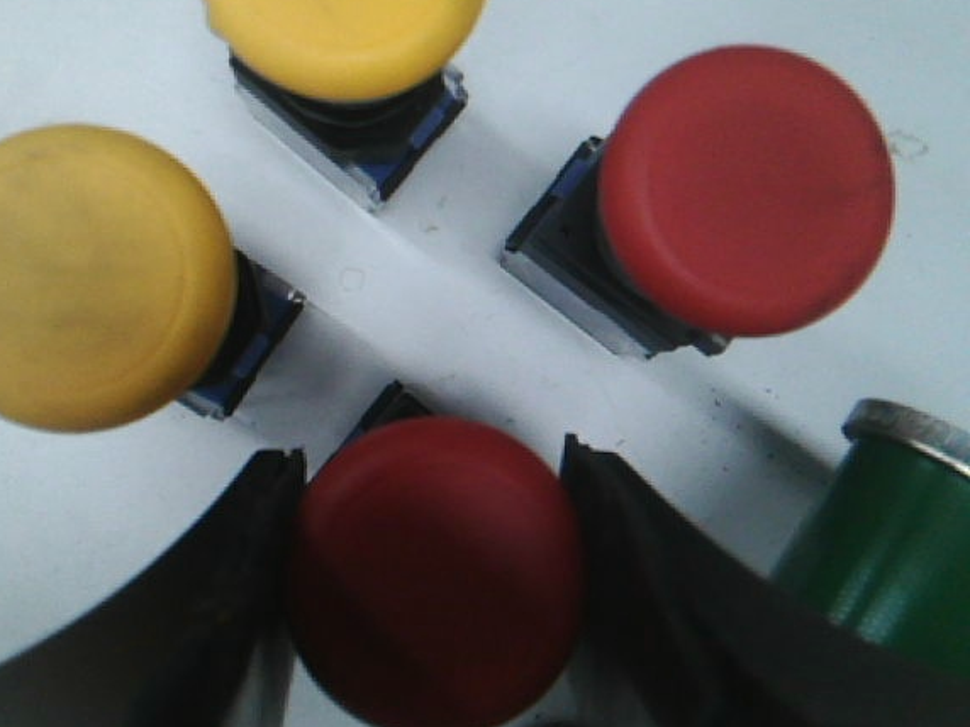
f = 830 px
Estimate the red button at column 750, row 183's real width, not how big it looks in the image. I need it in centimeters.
3.8cm.
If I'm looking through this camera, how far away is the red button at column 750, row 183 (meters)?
0.108m.
